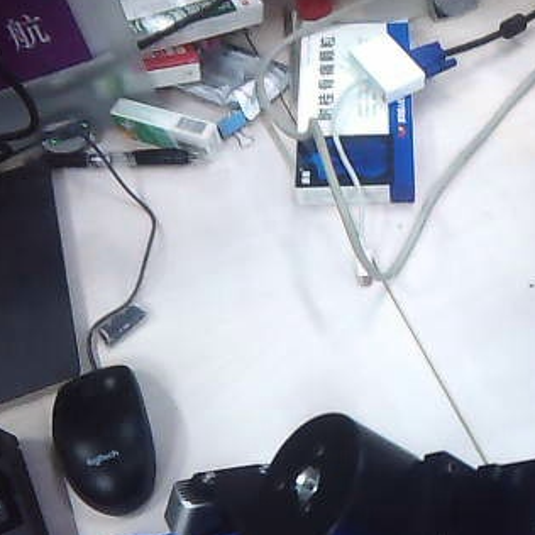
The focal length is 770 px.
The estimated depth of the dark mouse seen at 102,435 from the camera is 0.51 m.
